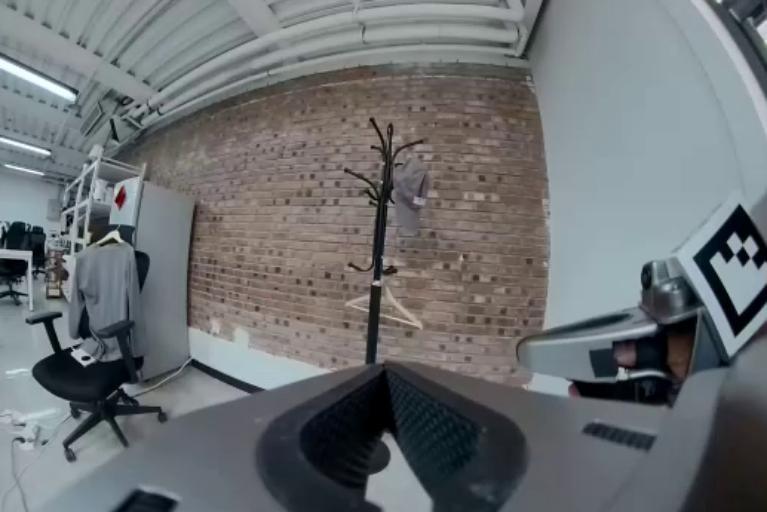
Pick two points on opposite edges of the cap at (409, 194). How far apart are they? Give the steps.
Real size ≈ 30.4 cm
Edges: (407, 235), (412, 158)
Size in the image = √((412 − 407)² + (235 − 158)²) = 77 px
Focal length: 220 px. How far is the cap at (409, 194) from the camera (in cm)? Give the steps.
Distance from the camera = focal length × real size / size in the image = 220 × 30.4 / 77 = 86.9 cm
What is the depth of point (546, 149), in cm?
122.5
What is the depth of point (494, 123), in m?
1.31
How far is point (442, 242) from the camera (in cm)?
131.3
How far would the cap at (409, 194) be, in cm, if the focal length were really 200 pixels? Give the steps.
Distance from the camera = focal length × real size / size in the image = 200 × 30.4 / 77 = 79.0 cm
